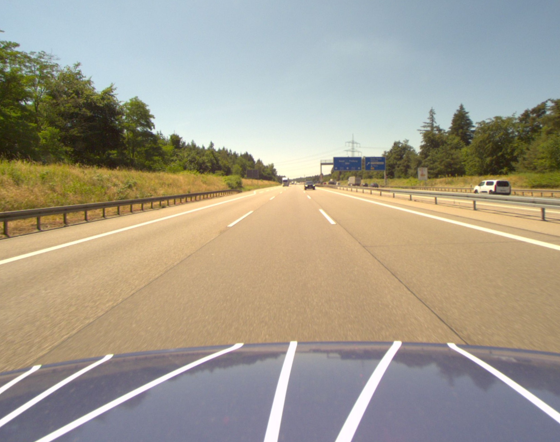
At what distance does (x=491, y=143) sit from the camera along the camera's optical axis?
63.0 meters

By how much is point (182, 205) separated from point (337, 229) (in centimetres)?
1819

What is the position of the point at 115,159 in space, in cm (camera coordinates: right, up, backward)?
(-2167, 834, -4123)

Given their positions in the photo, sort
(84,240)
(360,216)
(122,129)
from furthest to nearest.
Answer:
1. (122,129)
2. (360,216)
3. (84,240)

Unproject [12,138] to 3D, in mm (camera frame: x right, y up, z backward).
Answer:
(-20560, 6441, -24175)

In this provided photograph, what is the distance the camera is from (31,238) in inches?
444

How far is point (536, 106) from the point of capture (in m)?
59.6

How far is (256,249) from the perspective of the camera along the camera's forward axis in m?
7.81

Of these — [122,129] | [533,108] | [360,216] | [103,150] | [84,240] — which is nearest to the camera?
[84,240]

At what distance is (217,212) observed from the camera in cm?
1815

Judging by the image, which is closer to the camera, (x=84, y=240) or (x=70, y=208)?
(x=84, y=240)

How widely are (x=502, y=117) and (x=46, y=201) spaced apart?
267ft

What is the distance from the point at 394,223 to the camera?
11435 millimetres

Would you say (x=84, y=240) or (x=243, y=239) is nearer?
(x=243, y=239)

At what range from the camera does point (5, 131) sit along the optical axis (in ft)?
75.7

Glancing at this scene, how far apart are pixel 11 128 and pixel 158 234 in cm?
2177

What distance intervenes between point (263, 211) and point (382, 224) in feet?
27.0

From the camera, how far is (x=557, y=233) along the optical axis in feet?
27.6

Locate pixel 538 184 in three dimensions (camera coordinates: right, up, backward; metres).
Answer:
(30.74, 4.35, -34.76)

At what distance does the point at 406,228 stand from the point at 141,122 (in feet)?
151

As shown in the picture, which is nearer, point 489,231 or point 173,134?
point 489,231

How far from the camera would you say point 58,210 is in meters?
13.0

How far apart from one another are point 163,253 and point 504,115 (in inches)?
3292
